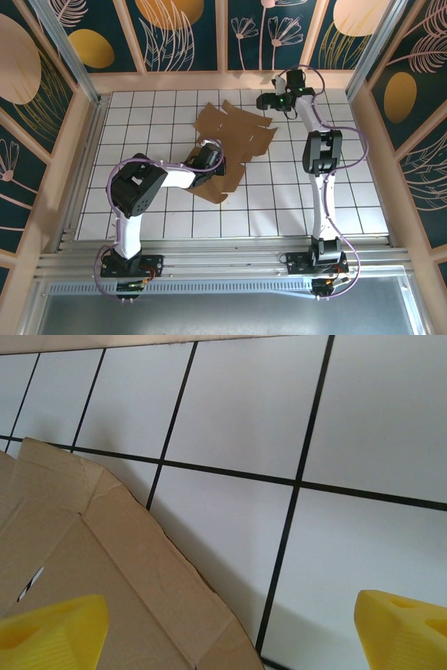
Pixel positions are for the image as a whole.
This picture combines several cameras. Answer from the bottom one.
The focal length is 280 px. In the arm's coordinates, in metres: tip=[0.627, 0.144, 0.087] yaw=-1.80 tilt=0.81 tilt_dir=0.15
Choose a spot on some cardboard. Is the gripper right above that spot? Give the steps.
Cardboard: at (90, 565)
Spot straight below the gripper: (272, 597)
Error right in the image ≈ -0.140 m
Error up in the image ≈ 0.023 m
Image right, in the arm's axes = (cos(yaw), sin(yaw)) = (cos(-1.80), sin(-1.80)) = (-0.227, -0.974)
Image up, in the arm's axes = (-sin(yaw), cos(yaw)) = (0.974, -0.227)
Move = error right * image right + error up * image up = -0.140 * (-0.227, -0.974) + 0.023 * (0.974, -0.227) = (0.054, 0.131) m
New position = tip + move = (0.627, 0.144) + (0.054, 0.131) = (0.681, 0.275) m
Distance to move = sqrt(0.054^2 + 0.131^2) = 0.142 m
Lined up (within 0.02 m)? 0.142 >= 0.02, so no
